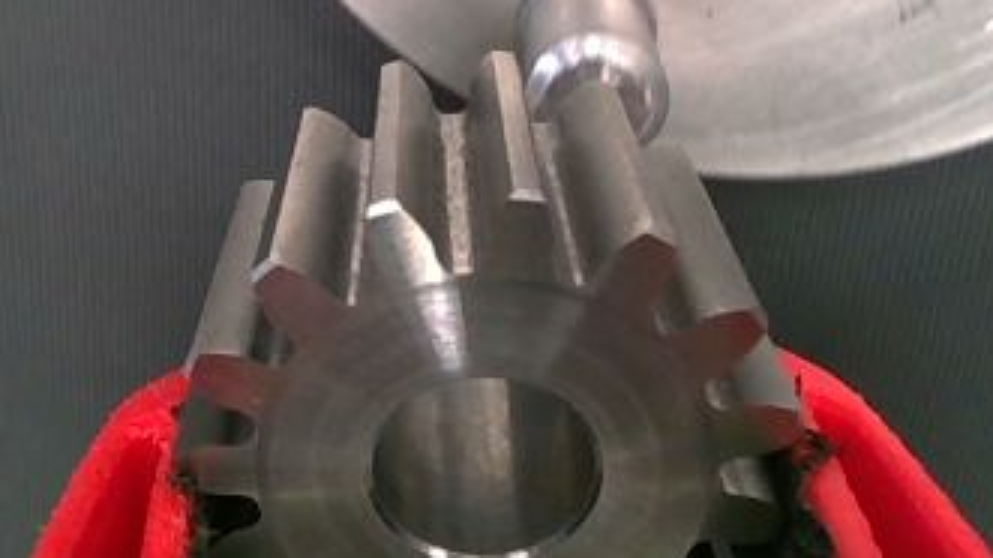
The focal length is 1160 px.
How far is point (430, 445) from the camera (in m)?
0.08
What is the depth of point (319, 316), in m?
0.07
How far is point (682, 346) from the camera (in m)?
0.07
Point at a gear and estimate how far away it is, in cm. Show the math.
Location: (490, 373)
Edge pixels: (208, 294), (761, 466)
Apparent size = √((761 − 208)² + (466 − 294)²) = 579 px
Actual size ≈ 3.9 cm
Depth = focal length × actual size ÷ apparent size = 1160 × 3.9 ÷ 579 = 7.8 cm
